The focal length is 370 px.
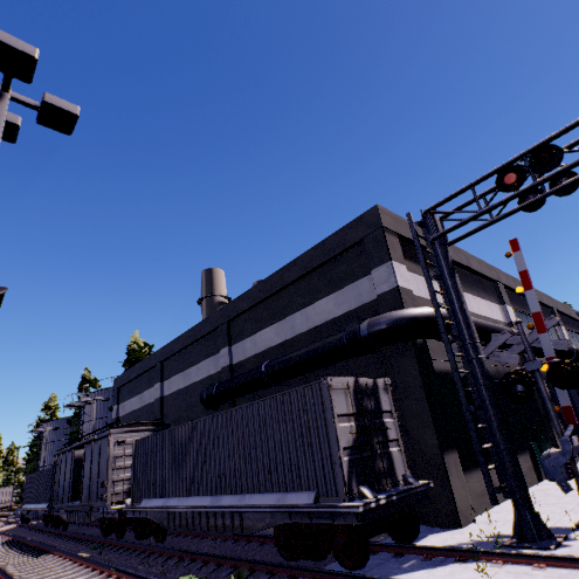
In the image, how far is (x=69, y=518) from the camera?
70.9ft

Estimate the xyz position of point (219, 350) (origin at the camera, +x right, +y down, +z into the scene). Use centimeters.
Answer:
(-405, 358, 2190)

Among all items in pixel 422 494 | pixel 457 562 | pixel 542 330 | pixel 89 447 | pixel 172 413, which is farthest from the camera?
pixel 172 413

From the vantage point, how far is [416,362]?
1205 centimetres

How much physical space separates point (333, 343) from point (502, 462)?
612 centimetres

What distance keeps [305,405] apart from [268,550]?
559 cm

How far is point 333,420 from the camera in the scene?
8384mm

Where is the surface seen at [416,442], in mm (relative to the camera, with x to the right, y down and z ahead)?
(4026, 4837, 11553)

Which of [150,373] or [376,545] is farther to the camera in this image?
[150,373]

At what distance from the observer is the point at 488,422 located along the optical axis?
9.08m

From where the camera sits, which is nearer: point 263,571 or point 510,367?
point 263,571

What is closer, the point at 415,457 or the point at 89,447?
the point at 415,457

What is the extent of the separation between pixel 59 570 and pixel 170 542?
12.4ft

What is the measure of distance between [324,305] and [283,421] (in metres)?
7.05

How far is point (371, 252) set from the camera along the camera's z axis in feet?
46.9

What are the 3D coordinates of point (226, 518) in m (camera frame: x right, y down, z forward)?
(-1.80, 6.62, 10.72)

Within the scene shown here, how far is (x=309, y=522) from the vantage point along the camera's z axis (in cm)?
836

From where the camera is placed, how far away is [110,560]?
13.9m

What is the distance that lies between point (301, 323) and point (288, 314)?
1053mm

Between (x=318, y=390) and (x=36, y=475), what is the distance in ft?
110

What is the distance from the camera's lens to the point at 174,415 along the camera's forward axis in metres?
24.7

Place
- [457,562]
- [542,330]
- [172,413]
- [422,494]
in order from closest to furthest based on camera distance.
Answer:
1. [457,562]
2. [422,494]
3. [542,330]
4. [172,413]

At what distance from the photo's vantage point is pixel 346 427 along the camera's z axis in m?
8.62
